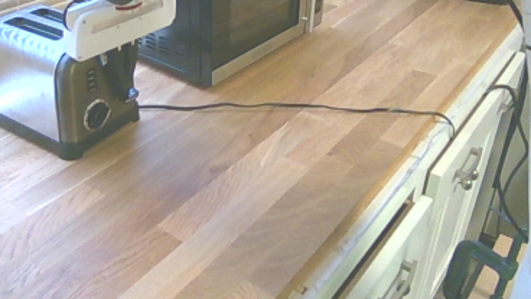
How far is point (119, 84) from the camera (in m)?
0.958
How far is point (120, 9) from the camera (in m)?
0.860
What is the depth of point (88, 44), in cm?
85.1
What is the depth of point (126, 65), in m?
0.939
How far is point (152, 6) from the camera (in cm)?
91.7
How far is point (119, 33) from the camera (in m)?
0.887
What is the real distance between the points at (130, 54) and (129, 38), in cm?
3.7
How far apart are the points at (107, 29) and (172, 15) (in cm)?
13.2
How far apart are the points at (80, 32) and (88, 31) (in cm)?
1.5
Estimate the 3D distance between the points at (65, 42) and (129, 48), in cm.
11.3
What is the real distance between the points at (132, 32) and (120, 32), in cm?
2.4
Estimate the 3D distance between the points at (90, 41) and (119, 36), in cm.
5.4
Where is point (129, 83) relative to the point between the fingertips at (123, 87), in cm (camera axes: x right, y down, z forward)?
1.1, -0.7, -1.1
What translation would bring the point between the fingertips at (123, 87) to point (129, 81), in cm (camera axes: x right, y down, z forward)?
1.1, -1.0, -1.3
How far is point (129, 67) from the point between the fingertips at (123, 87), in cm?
4.5
